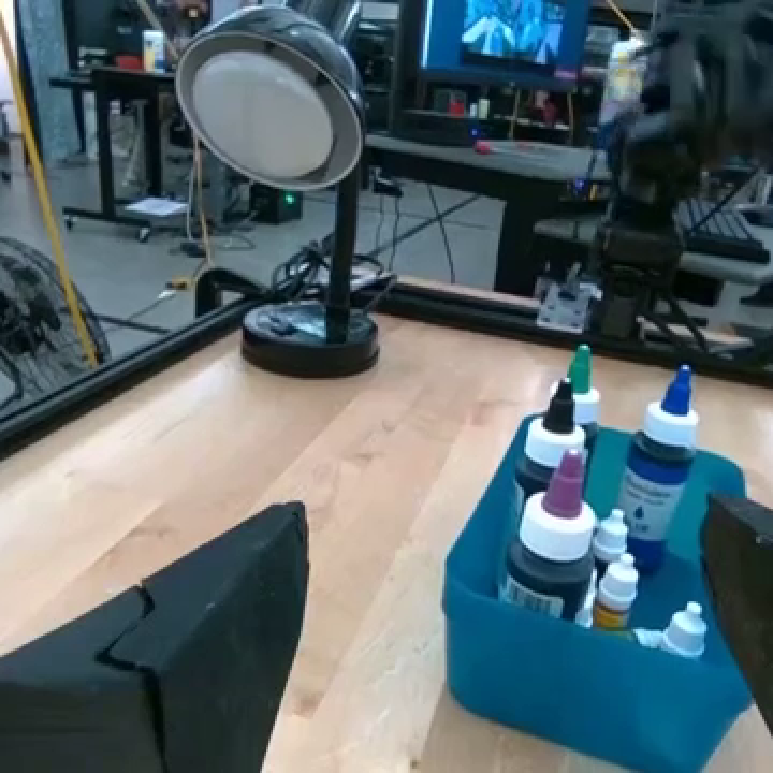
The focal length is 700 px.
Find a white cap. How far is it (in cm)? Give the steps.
Location: (555, 537)
Edge pixels: (521, 520), (588, 537)
Apparent size = √((588 − 521)² + (537 − 520)²) = 69 px
Actual size ≈ 2.8 cm
Distance = focal length × actual size ÷ apparent size = 700 × 2.8 ÷ 69 = 28.4 cm
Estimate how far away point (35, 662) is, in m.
0.059
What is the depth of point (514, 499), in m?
0.356
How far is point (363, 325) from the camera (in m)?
0.670
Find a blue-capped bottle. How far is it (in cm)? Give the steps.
Location: (660, 454)
Edge pixels: (628, 458), (685, 476)
Apparent size = √((685 − 628)² + (476 − 458)²) = 60 px
Actual size ≈ 3.1 cm
Distance = focal length × actual size ÷ apparent size = 700 × 3.1 ÷ 60 = 36.2 cm
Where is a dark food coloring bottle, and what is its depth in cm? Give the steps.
Location: (546, 582)
Edge pixels: (521, 525), (590, 538)
Apparent size = √((590 − 521)² + (538 − 525)²) = 70 px
Actual size ≈ 2.9 cm
Distance = focal length × actual size ÷ apparent size = 700 × 2.9 ÷ 70 = 29.0 cm
